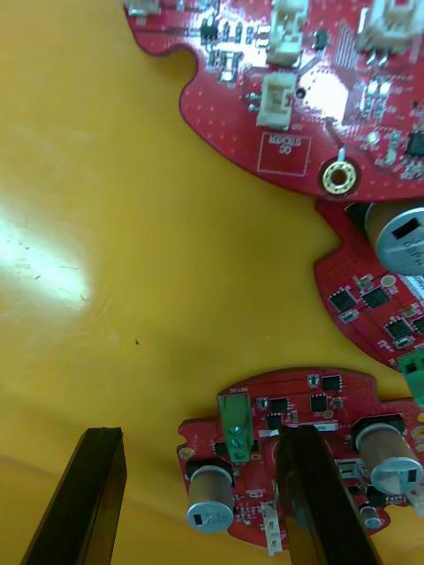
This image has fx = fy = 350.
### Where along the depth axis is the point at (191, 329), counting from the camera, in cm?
Roughly 10.9 centimeters

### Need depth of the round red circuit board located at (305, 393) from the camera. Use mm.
Roughly 118 millimeters

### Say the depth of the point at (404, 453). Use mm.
Roughly 107 millimeters

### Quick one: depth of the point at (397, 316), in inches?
Roughly 3.9 inches

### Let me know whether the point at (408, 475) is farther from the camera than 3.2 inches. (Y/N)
Y

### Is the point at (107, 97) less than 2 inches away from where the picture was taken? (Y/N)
N

